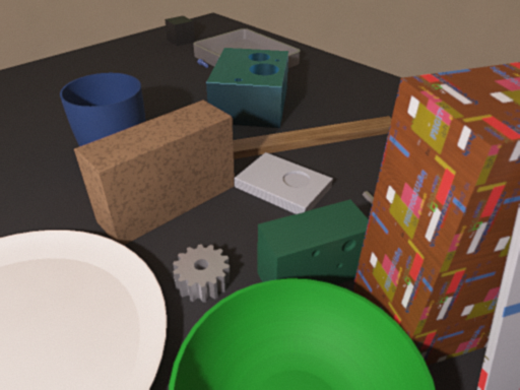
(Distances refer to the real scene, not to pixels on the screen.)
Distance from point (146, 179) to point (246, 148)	0.172 m
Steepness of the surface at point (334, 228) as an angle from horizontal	0°
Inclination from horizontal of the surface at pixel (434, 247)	90°
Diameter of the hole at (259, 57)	0.033 m
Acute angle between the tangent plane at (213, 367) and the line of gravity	41°
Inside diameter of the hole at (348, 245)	0.014 m
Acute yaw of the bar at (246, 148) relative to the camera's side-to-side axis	17°
